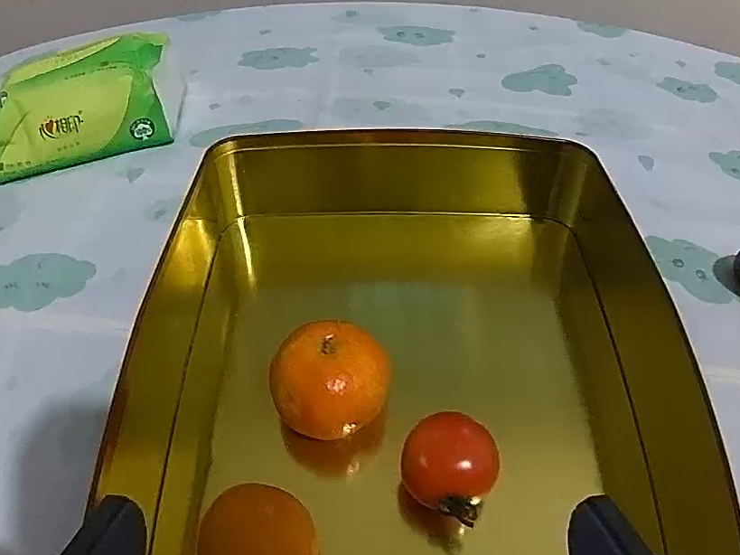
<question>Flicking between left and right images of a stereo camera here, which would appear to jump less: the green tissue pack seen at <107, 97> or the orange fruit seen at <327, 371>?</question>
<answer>the green tissue pack</answer>
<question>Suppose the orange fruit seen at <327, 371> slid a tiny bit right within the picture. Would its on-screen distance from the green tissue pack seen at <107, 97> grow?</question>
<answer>yes</answer>
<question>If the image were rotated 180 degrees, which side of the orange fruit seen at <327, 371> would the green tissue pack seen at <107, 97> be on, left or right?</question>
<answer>right</answer>
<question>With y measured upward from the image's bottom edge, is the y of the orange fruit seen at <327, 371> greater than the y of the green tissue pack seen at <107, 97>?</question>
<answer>no</answer>
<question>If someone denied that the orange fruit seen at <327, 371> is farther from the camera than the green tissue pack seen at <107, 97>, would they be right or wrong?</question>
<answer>right</answer>
